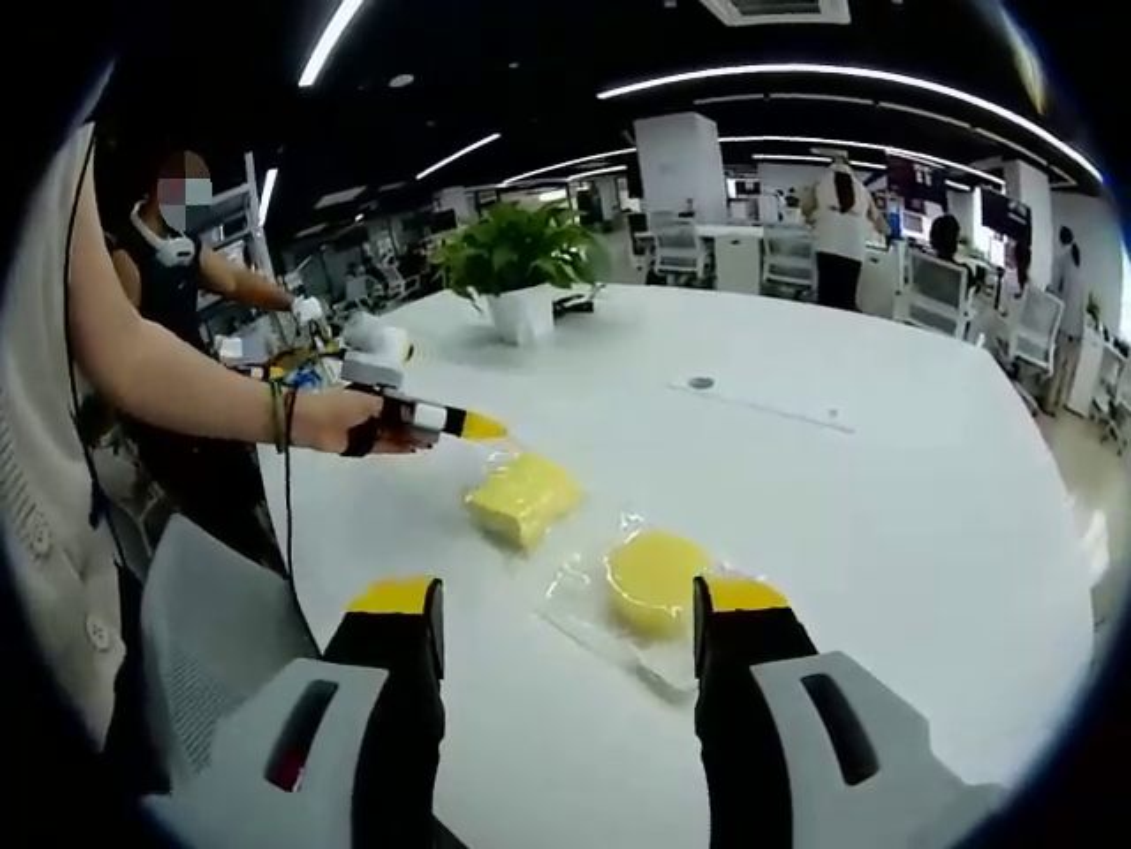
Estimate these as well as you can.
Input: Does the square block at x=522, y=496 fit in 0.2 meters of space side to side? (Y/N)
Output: Y
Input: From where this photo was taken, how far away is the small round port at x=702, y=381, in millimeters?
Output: approximately 562 millimeters
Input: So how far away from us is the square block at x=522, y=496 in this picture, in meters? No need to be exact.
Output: approximately 0.35 meters
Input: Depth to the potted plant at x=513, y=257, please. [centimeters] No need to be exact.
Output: approximately 71 centimeters
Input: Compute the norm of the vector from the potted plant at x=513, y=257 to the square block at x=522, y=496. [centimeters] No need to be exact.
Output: approximately 54 centimeters
